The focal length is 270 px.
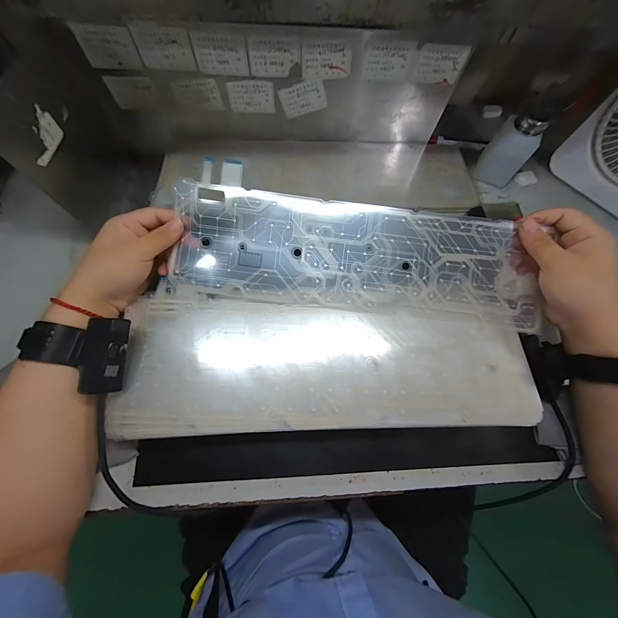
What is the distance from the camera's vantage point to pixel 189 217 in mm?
307

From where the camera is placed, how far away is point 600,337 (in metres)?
0.261

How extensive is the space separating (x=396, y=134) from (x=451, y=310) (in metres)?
0.279

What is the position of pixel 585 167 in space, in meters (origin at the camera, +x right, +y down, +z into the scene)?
(0.437, -0.224, 0.426)

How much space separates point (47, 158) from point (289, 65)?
0.947 feet

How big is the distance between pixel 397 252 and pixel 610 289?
0.662 feet

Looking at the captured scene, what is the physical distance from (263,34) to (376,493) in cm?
51.5

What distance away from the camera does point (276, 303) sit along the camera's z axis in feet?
1.005

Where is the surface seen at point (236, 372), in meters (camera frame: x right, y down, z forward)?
(-0.074, 0.065, 0.275)

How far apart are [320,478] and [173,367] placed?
19.3 cm

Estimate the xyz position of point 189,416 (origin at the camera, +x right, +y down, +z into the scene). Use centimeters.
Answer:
(-11.7, 10.5, 26.3)

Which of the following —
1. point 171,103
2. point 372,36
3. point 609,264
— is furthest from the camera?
point 171,103

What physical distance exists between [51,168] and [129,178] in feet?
0.510

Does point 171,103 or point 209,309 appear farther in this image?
point 171,103

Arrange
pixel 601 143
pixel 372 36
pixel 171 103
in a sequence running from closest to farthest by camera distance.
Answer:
pixel 372 36 → pixel 171 103 → pixel 601 143

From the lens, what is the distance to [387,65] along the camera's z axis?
0.327m

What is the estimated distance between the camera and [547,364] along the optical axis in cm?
30.3

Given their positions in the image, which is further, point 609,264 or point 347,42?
point 347,42

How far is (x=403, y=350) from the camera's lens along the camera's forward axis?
0.961ft

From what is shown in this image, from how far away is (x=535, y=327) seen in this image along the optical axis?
307mm

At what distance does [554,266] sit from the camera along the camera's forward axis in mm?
271

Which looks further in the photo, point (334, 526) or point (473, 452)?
point (334, 526)

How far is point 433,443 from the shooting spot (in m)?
0.311
